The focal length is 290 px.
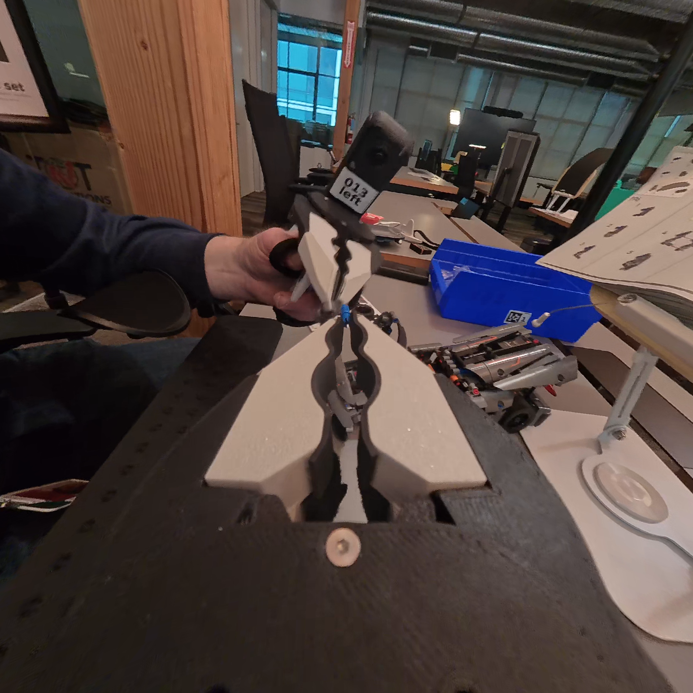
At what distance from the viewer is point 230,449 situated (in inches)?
2.77

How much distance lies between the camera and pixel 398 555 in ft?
0.16

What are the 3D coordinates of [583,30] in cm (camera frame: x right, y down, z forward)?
(333.8, -445.8, 410.2)

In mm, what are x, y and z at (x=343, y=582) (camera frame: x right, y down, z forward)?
(0, 37, 45)

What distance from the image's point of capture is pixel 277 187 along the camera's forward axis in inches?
50.94

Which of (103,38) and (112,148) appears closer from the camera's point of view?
(103,38)

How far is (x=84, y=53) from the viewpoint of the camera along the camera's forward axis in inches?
90.86

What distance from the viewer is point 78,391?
434 millimetres

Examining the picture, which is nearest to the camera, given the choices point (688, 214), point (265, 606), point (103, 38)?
point (265, 606)

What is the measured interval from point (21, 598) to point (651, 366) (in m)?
0.53

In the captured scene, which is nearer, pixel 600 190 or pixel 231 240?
pixel 231 240

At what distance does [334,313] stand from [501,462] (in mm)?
140

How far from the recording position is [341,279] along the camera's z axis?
0.20 m

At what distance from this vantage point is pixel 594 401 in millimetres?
429

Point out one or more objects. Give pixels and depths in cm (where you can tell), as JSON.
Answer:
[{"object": "blue bin", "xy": [502, 290], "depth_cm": 51.8}, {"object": "instruction booklet", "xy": [637, 232], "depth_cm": 33.5}, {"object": "small blue pin", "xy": [345, 312]}, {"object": "white stand", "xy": [630, 498], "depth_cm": 29.3}]

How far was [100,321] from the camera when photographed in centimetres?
24.2

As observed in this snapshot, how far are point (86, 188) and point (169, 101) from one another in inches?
100.13

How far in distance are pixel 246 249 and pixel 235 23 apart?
16.282 ft
